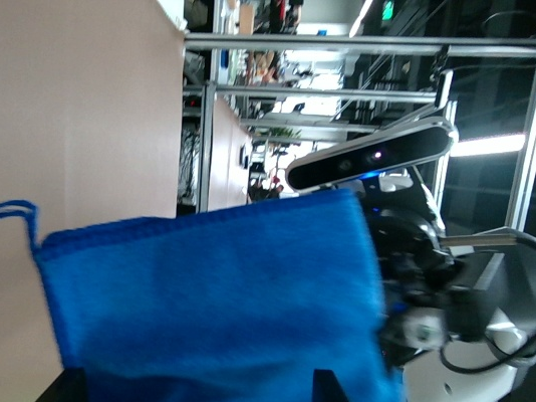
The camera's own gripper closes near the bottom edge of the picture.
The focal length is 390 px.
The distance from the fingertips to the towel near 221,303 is 39 millimeters.
